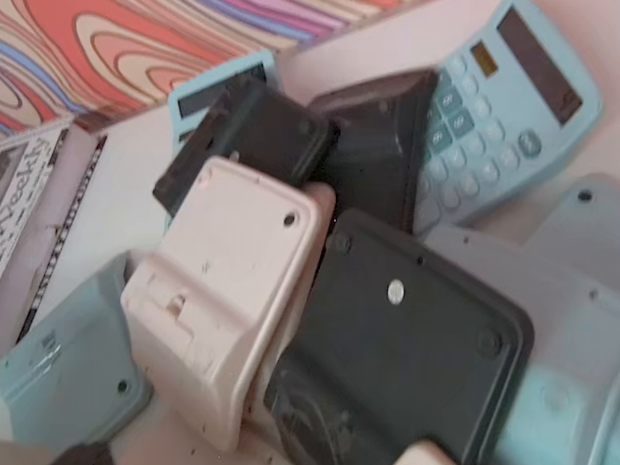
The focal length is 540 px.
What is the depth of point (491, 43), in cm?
37.4
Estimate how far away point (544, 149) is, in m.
0.316
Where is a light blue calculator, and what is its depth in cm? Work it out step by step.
Position in the image: (519, 100)
Edge pixels: (416, 203), (567, 43)
Apparent size = √((567 − 416)² + (203 − 43)²) = 220 px
True size ≈ 13.2 cm
Distance from the camera = focal length × true size ÷ apparent size = 540 × 13.2 ÷ 220 = 32.4 cm
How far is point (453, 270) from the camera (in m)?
0.249
